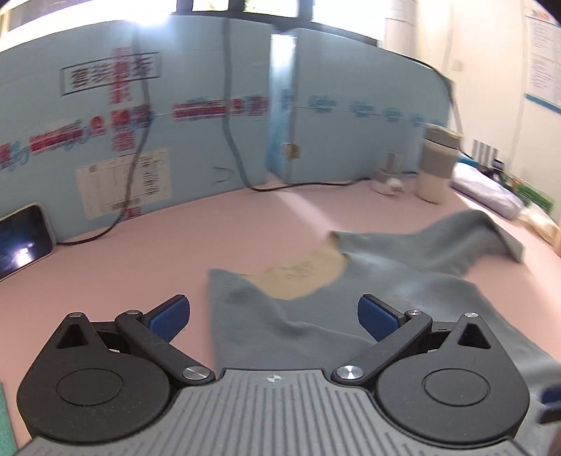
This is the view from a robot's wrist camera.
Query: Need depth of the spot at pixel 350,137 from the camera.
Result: 42.9 cm.
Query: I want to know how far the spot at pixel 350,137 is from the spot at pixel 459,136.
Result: 21.0 cm.
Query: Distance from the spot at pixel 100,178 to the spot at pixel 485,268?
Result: 47.2 cm.
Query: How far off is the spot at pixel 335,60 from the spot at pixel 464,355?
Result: 42.3 cm.
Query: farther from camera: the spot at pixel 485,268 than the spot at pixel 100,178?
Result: No.
